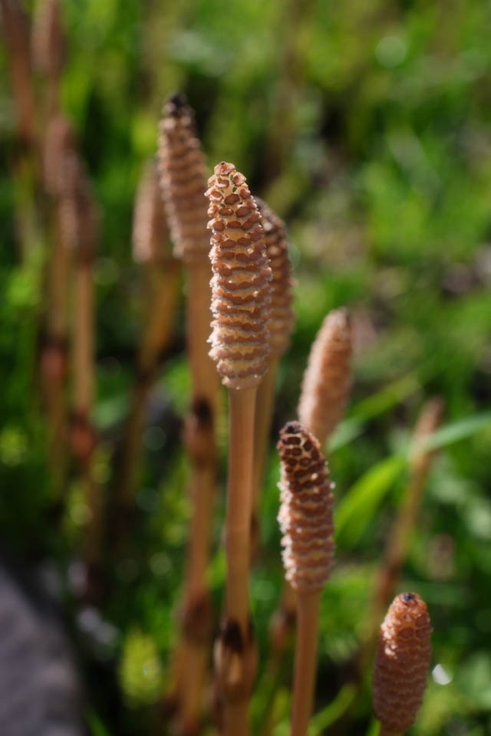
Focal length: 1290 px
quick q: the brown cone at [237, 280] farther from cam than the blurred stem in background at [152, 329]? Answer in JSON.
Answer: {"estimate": false}
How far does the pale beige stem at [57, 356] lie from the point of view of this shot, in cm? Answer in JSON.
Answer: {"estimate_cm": 28.0}
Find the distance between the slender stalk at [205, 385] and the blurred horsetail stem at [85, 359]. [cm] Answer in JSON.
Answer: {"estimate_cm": 5.5}
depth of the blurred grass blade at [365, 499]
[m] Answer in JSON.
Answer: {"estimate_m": 0.240}
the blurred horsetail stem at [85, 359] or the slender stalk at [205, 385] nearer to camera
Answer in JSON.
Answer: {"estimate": "slender stalk"}
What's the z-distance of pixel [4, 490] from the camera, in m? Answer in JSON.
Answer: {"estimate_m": 0.286}
